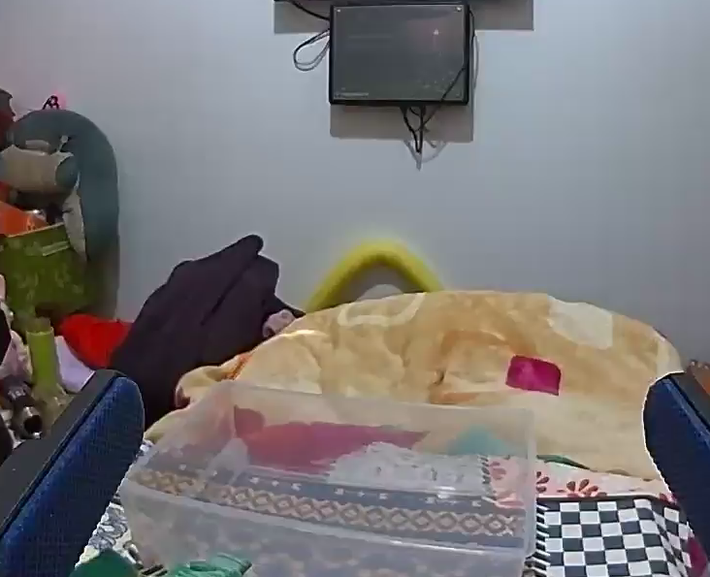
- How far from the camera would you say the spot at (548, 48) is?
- Close to 1.52 metres.
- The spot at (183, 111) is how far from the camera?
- Close to 1.79 metres.
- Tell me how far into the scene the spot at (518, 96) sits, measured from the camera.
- Around 1.57 metres.
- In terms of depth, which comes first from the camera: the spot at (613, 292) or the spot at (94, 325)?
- The spot at (94, 325) is closer.
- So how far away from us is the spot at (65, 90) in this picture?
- Maybe 1.86 metres.
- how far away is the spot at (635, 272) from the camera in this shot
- Estimated at 1.64 metres.
